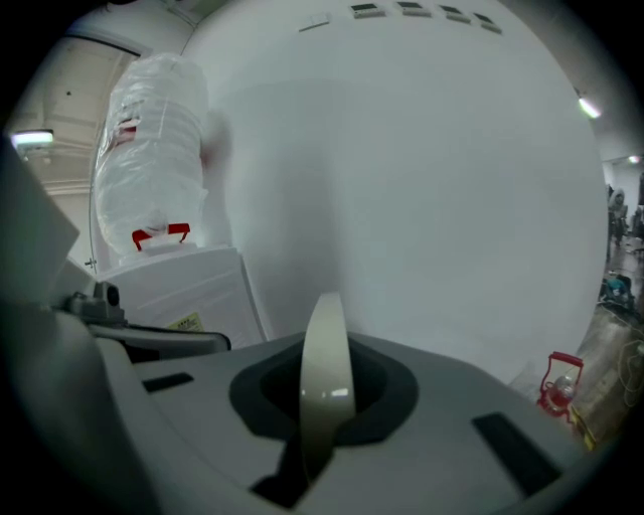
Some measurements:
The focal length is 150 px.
<question>From the camera's viewpoint, is the spot at (x=330, y=160) closer in than the handle at pixel (x=326, y=353)? (Y/N)</question>
<answer>N</answer>
<question>Farther one, the spot at (x=184, y=259) or the spot at (x=384, y=337)?</question>
<answer>the spot at (x=384, y=337)</answer>
<question>How far does the spot at (x=211, y=255) lie from the point of view of this shot? Roughly is fine.</question>
<answer>246mm</answer>
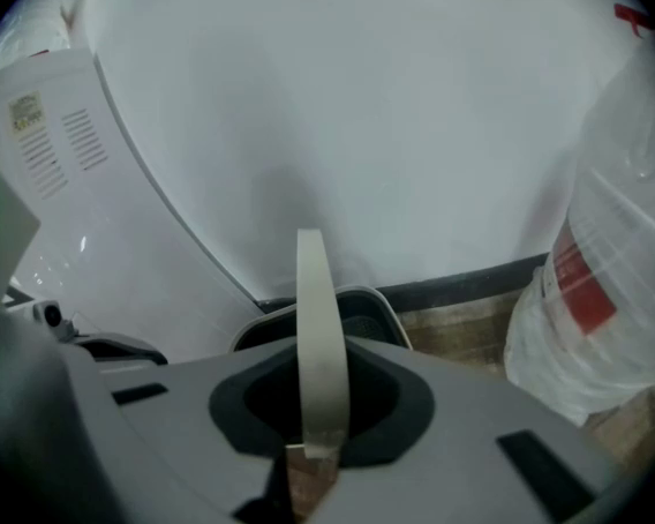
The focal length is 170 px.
<question>From the camera's viewpoint, is the beige strap at pixel (x=321, y=338) closer in than the spot at (x=403, y=234)? (Y/N)</question>
<answer>Y</answer>
<question>Farther one, the spot at (x=249, y=293) or the spot at (x=329, y=357)?</question>
<answer>the spot at (x=249, y=293)</answer>
<question>How far does the spot at (x=178, y=161) lie from the point of view of this shot? Roughly is fine.</question>
<answer>199mm</answer>
